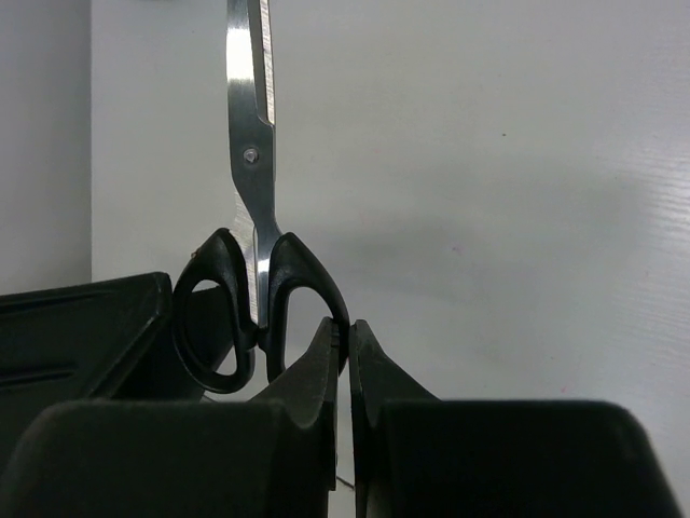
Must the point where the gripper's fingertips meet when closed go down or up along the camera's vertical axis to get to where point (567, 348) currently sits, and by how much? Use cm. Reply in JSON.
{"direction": "down", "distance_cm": 3.8}

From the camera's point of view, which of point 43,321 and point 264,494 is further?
point 43,321

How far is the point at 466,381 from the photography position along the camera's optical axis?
0.35 m

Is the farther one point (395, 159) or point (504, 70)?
point (395, 159)

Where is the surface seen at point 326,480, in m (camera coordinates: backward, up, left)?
(-0.056, -0.029, 0.003)

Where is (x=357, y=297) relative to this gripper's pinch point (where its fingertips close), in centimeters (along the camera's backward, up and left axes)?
(-24.7, -1.0, -0.9)

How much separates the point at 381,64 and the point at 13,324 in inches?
12.66

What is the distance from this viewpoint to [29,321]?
12.3 centimetres

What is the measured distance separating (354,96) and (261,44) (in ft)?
0.88

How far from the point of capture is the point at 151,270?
57.6 centimetres

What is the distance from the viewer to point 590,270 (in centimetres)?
28.9

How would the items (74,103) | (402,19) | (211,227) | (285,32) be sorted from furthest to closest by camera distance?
(74,103)
(211,227)
(285,32)
(402,19)

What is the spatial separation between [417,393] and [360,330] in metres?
0.05

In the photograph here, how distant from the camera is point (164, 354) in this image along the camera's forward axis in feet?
0.51

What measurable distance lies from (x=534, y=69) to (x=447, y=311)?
0.19 meters

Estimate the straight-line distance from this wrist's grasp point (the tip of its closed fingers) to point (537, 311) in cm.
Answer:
21.4

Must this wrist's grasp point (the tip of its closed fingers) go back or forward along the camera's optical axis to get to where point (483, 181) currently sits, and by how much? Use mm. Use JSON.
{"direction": "forward", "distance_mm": 173}

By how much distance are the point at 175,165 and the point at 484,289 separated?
0.40 metres

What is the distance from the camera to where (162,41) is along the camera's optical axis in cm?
50.6

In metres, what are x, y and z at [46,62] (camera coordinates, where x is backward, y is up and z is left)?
(-0.631, 0.301, 0.456)

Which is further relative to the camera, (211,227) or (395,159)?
(211,227)

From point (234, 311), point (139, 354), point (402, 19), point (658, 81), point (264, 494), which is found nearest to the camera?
point (264, 494)

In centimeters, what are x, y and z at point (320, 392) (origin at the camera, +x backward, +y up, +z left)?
(-8.2, -2.5, 0.6)

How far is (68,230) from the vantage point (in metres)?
0.71

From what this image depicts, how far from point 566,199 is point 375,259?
0.16m

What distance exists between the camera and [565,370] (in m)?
0.30

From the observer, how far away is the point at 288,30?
40.4cm
